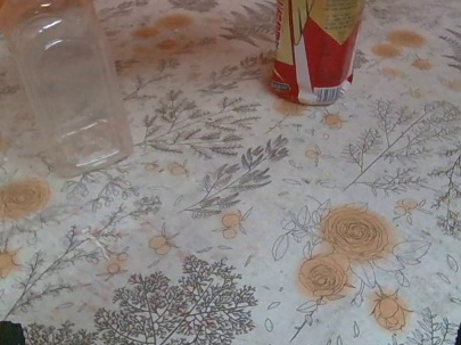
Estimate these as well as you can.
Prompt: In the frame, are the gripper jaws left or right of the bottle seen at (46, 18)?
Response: right

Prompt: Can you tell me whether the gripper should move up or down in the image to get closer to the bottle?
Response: up

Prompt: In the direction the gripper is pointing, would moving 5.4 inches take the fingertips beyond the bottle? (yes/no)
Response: no

